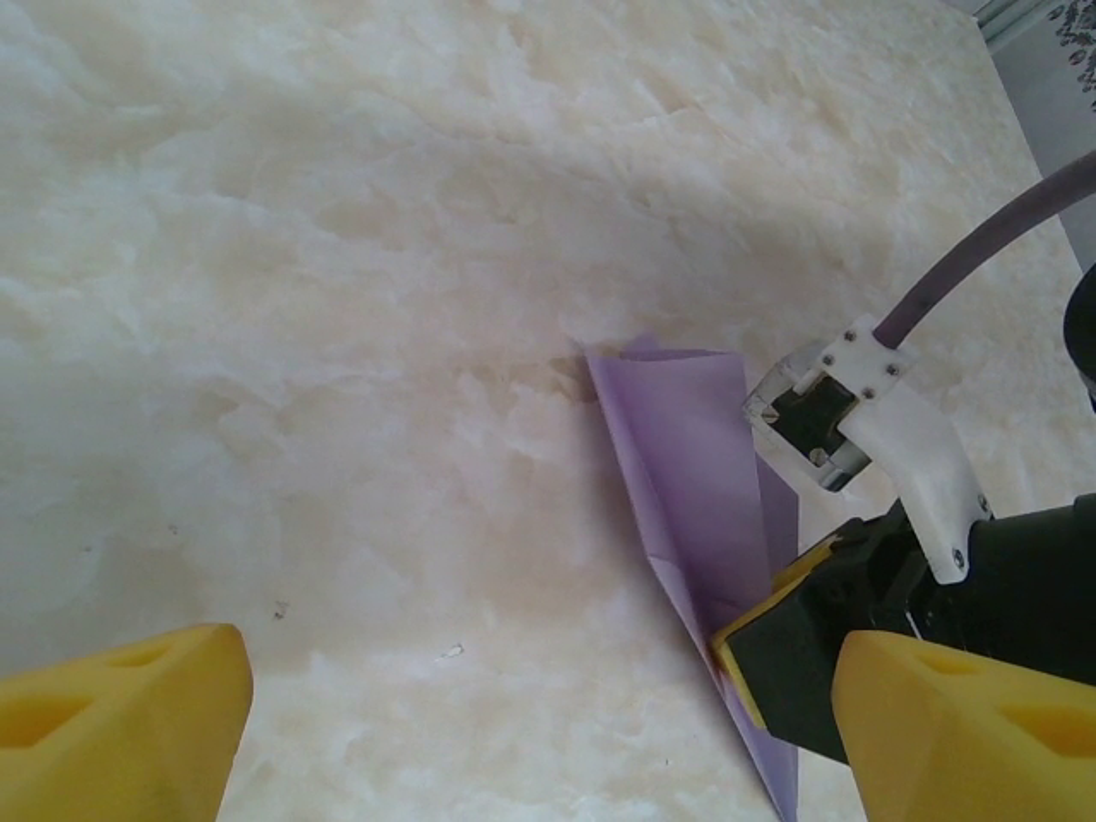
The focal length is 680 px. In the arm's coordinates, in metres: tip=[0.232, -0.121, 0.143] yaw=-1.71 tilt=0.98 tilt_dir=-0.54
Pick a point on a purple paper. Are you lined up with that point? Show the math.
Purple paper: at (716, 514)
Going straight down, the gripper lands at: (314, 685)
Error right in the image: about 0.144 m
Error up in the image: about 0.067 m
Image right, in the arm's axes = (cos(yaw), sin(yaw)) = (cos(-1.71), sin(-1.71)) = (-0.139, -0.990)
Image up, in the arm's axes = (-sin(yaw), cos(yaw)) = (0.990, -0.139)
Move = error right * image right + error up * image up = 0.144 * (-0.139, -0.990) + 0.067 * (0.990, -0.139) = (0.046, -0.152) m
Goal = tip + move = (0.232, -0.121) + (0.046, -0.152) = (0.278, -0.273) m
Length of the move = sqrt(0.046^2 + (-0.152)^2) = 0.159 m
Lined up (within 0.02 m)? 0.159 >= 0.02, so no
